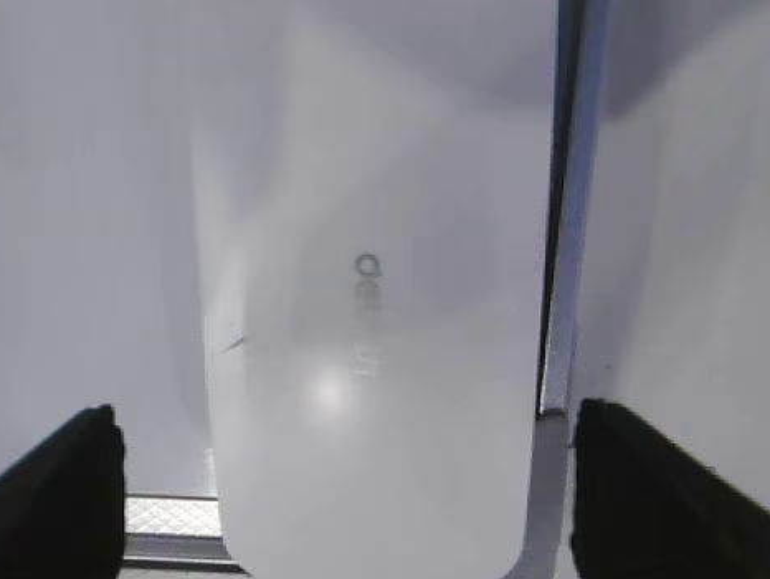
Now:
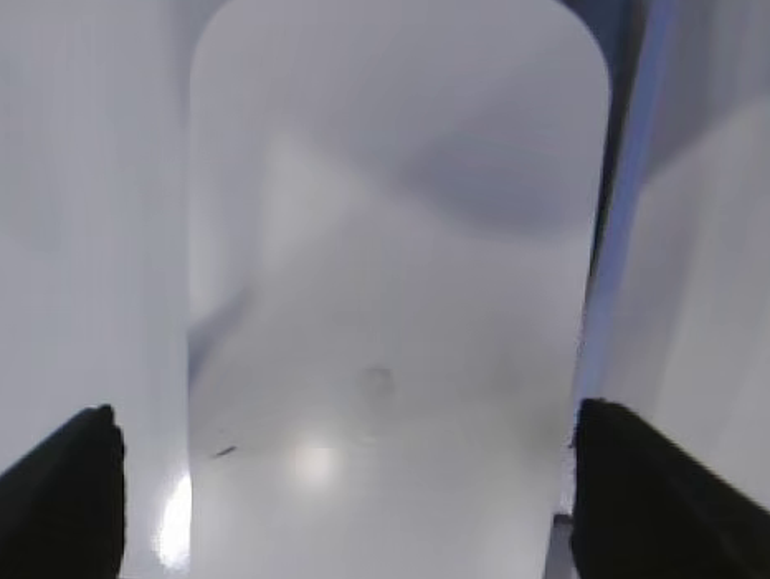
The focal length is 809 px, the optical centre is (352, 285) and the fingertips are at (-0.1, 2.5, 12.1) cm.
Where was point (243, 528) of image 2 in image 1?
[258, 420]
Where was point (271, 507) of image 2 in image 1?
[282, 399]
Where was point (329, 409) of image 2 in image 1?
[327, 303]
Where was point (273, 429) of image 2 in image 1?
[278, 323]
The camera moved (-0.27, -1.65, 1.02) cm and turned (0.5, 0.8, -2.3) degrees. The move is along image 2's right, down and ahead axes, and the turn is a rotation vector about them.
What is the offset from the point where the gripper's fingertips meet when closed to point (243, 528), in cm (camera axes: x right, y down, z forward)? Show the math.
Same point in image 1: (258, 420)
Lens distortion: small
Corrected for the turn = (258, 420) rotated by (-0.5, -0.8, 2.3) degrees = (241, 423)
Shift in y = 423 − 528 = -105 px
Pixels from centre = 423 − 285 = 138 px
Depth = (focal length × move down − pixels from centre × move ahead) / shift = (809 × (-1.65) − 138 × 1.02) / (-105) = (-1334.85 − 140.76) / (-105) = -1475.61 / (-105) = 14.1 cm
Right of the camera = (x − centre x) × depth / focal length = (243 − 352) × 14.1 / 809 = -1.9 cm
Down from the camera = (y − centre y) × depth / focal length = (528 − 285) × 14.1 / 809 = 4.2 cm
Offset = (right, down, depth) − fingertips = (-1.9, 4.2, 14.1) − (-0.1, 2.5, 12.1) = (-1.8, 1.7, 2.0) cm
Between the fingers? no
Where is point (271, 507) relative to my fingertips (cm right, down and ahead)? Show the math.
Same point in image 1: (282, 399)
Lens distortion: small
Corrected for the turn = (282, 399) rotated by (-0.5, -0.8, 2.3) degrees = (266, 403)
Shift in y = 403 − 507 = -104 px
Pixels from centre = 403 − 285 = 118 px
Depth = (focal length × move down − pixels from centre × move ahead) / shift = (809 × (-1.65) − 118 × 1.02) / (-104) = (-1334.85 − 120.36) / (-104) = -1455.21 / (-104) = 14.0 cm
Right of the camera = (x − centre x) × depth / focal length = (271 − 352) × 14.0 / 809 = -1.4 cm
Down from the camera = (y − centre y) × depth / focal length = (507 − 285) × 14.0 / 809 = 3.8 cm
Offset = (right, down, depth) − fingertips = (-1.4, 3.8, 14.0) − (-0.1, 2.5, 12.1) = (-1.3, 1.3, 1.9) cm
Between the fingers? no
